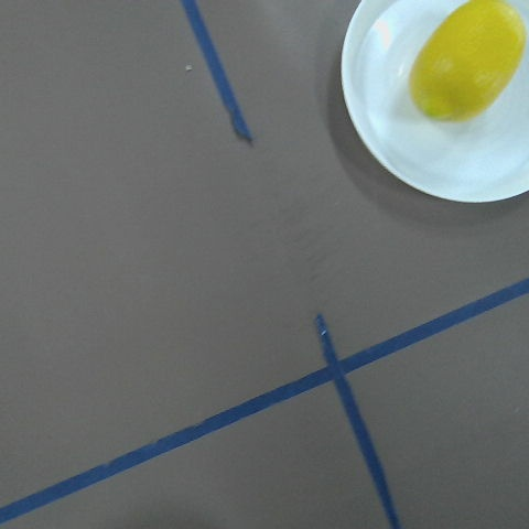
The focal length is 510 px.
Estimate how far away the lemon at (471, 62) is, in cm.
34.8
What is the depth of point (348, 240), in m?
0.36
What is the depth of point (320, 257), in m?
0.36
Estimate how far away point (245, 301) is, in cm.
35.4
